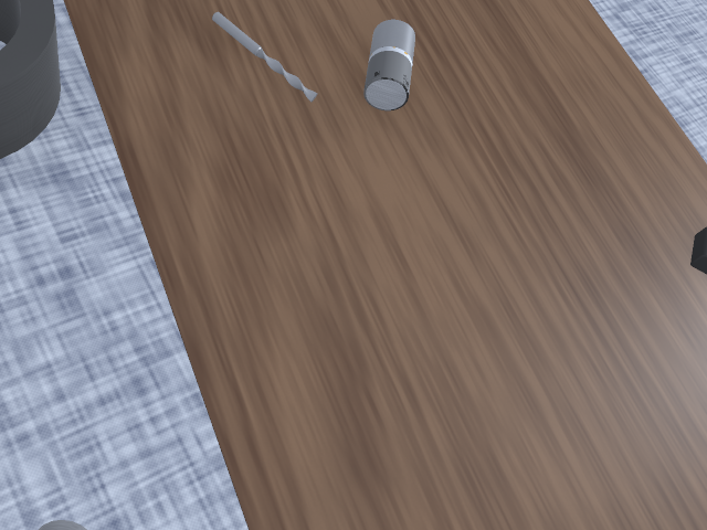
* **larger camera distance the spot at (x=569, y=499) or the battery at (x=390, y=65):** the battery at (x=390, y=65)
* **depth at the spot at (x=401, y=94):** 40.6 cm
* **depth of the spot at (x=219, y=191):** 35.9 cm
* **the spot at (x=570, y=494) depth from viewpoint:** 33.5 cm
